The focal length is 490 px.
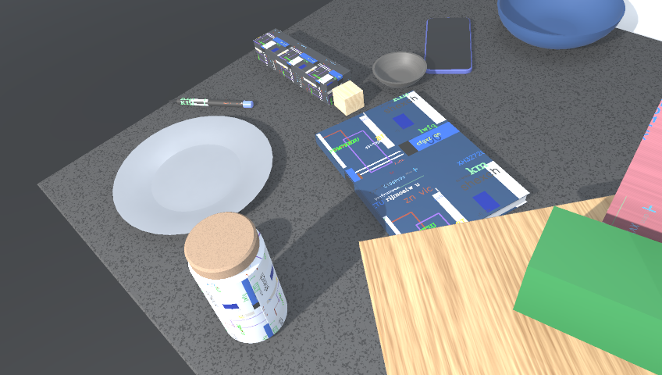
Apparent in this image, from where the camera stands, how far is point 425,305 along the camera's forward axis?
0.880 feet

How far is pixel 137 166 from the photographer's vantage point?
2.207 ft

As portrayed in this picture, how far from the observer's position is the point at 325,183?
0.630 m

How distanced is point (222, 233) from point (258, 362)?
148 mm

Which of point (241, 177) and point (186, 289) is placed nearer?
point (186, 289)

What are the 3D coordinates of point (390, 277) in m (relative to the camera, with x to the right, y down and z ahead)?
(0.034, 0.052, 0.282)

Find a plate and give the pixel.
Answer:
[192, 173]

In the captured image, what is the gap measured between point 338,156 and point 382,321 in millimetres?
387

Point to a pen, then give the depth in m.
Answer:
(213, 102), 0.754 m

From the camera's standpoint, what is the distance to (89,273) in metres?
1.735

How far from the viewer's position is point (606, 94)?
677mm

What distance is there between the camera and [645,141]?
0.708 feet

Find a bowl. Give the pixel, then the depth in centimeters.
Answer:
(560, 21), 79.7 centimeters

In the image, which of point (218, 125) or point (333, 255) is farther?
point (218, 125)

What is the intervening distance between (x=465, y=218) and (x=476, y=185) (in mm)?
51

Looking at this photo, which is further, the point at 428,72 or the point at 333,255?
the point at 428,72

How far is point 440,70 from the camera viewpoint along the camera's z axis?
744mm

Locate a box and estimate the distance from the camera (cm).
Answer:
(301, 64), 74.2 cm

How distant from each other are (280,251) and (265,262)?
0.137 m

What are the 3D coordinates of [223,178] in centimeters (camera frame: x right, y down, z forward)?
(-14.2, -1.2, 65.1)

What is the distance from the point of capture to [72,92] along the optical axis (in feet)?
8.190
